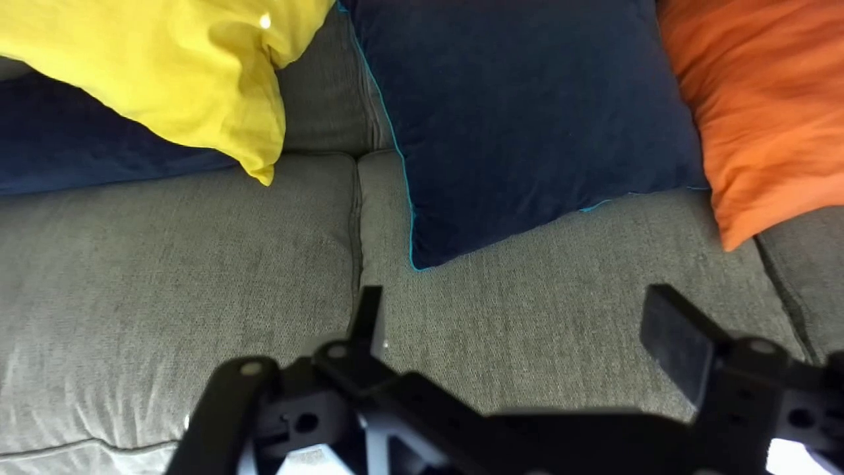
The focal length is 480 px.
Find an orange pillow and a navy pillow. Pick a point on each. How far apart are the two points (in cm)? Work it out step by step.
Orange pillow: at (754, 50), depth: about 61.0 cm
Navy pillow: at (541, 117), depth: about 58.4 cm
Gap across the image: about 29.0 cm
Depth gap = 61.0 - 58.4 = 2.6 cm
Distance = sqrt(gap across the image^2 + depth gap^2) = sqrt(29.0^2 + 2.6^2) = 29.1 cm
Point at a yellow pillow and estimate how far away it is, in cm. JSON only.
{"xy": [171, 58], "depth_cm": 53.9}
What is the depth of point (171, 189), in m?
0.694
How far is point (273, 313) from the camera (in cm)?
61.9
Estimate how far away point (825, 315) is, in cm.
67.5
